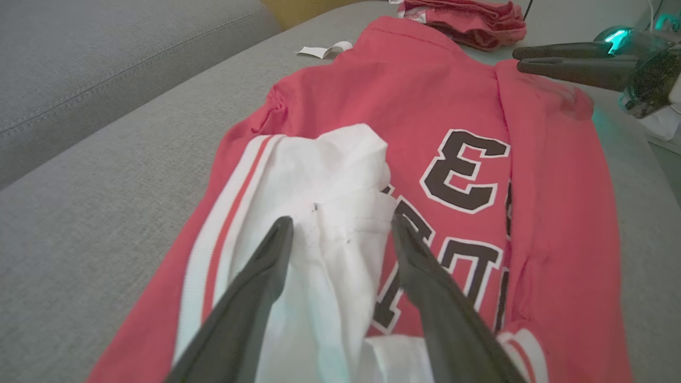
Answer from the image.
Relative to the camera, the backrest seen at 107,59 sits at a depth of 30.9 centimeters.
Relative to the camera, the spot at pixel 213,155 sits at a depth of 16.8 centimeters.
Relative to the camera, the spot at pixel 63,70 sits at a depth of 28.2 centimeters.
